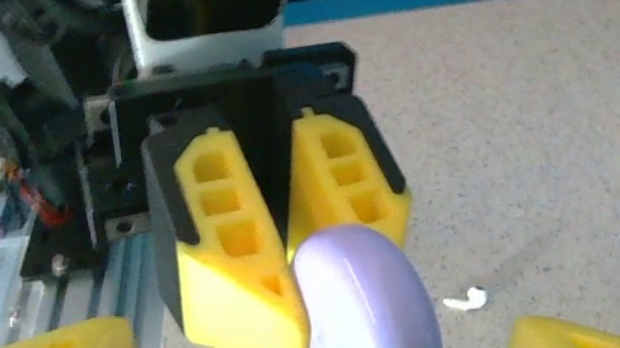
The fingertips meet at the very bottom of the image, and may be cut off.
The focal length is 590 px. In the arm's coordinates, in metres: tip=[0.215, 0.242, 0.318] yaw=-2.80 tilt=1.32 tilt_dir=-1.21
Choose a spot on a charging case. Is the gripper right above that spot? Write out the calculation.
Charging case: at (369, 333)
Going straight down, the gripper lands: below the image
Error right in the image ≈ 0.008 m
Error up in the image ≈ 0.016 m
Image right, in the arm's axes = (cos(yaw), sin(yaw)) = (cos(-2.80), sin(-2.80)) = (-0.942, -0.335)
Image up, in the arm's axes = (-sin(yaw), cos(yaw)) = (0.335, -0.942)
Move = error right × image right + error up × image up = 0.008 × (-0.942, -0.335) + 0.016 × (0.335, -0.942) = (-0.002, -0.018) m
Goal = tip + move = (0.215, 0.242) + (-0.002, -0.018) = (0.213, 0.224) m
Distance to move = √((-0.002)² + (-0.018)²) = 0.018 m
Lined up (within 0.02 m)? 0.018 < 0.02, so yes
